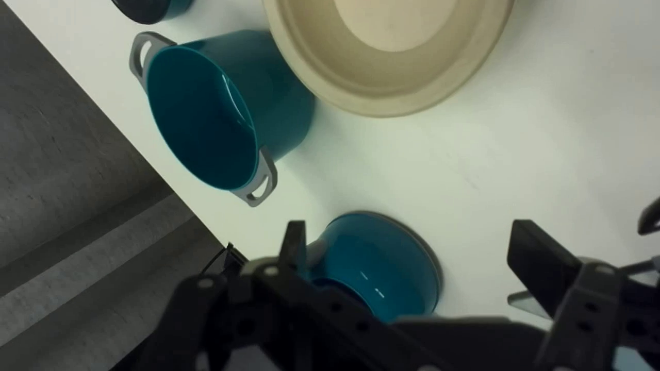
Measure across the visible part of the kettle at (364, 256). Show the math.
Real size ≈ 11.7 cm
Edge pixels: (322, 232), (439, 299)
Size in pixels = √((439 - 322)² + (299 - 232)²) = 135 px
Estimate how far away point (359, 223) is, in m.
0.327
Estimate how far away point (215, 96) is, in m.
0.350
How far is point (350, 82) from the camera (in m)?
0.252
